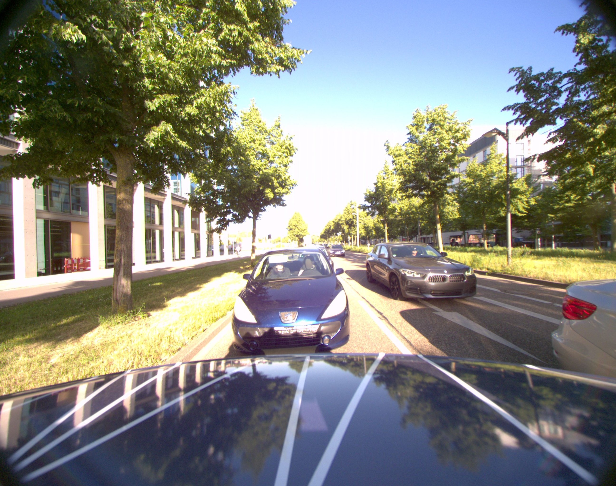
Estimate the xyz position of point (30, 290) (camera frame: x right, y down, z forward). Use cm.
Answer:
(-1129, 183, 875)

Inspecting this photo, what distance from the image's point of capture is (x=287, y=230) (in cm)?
5391

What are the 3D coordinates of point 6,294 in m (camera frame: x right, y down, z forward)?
(-11.37, 1.83, 8.11)

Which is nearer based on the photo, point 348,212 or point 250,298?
point 250,298

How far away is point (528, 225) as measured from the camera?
31.0 meters

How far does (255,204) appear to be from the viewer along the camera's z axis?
14.2m

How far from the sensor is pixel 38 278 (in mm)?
11484

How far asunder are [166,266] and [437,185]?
70.8 feet

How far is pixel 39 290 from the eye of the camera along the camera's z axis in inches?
342

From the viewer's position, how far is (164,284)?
941 centimetres

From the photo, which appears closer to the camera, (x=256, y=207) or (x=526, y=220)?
(x=256, y=207)

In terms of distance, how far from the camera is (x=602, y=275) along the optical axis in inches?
278

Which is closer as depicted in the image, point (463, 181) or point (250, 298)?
point (250, 298)

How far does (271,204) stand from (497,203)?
23.5m

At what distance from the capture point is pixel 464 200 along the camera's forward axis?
26.1 metres

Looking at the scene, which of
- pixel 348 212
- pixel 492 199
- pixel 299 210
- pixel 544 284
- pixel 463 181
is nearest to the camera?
pixel 544 284

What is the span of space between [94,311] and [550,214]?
4132cm

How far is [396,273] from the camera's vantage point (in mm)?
5580

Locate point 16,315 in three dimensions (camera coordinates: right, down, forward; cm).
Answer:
(-786, 187, 581)

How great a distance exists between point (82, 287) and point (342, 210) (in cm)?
4931

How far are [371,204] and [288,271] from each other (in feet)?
68.6

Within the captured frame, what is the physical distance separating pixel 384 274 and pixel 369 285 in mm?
2106

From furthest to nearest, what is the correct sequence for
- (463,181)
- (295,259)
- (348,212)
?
(348,212) > (463,181) > (295,259)
